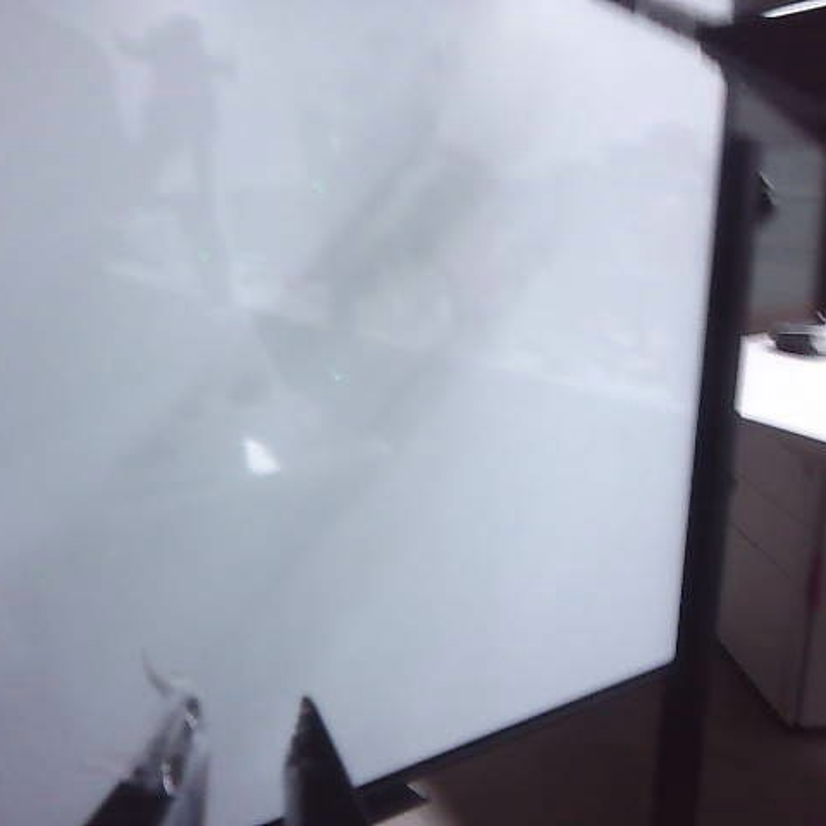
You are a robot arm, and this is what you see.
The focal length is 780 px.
> How far is the whiteboard @ (245, 343) in front of your fingers, counting only the direction they point (cm)? A rough figure will do. Leave out the unit.
38
> Right or left: which way to slide the gripper toward the whiteboard @ (245, 343)?
left
